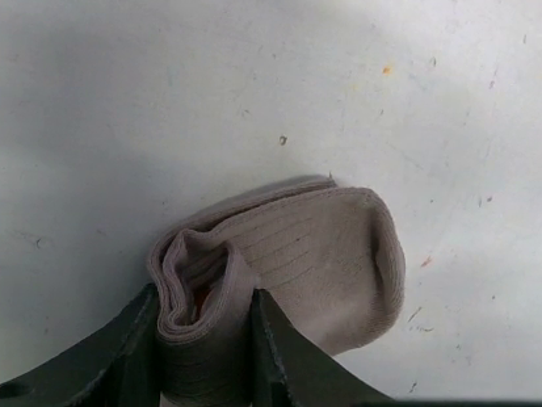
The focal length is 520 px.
Comparing how far the spot at column 243, row 95 and the spot at column 540, row 265 are from the camera, the nearer is the spot at column 243, row 95.
When the spot at column 461, row 187 and the spot at column 122, row 261 are compared by distance to the camera, the closer is the spot at column 122, row 261.
From the lens, the spot at column 442, row 240 is about 22.9 centimetres away.
The estimated depth of the spot at column 213, row 0 from the camera is 13.0 centimetres.
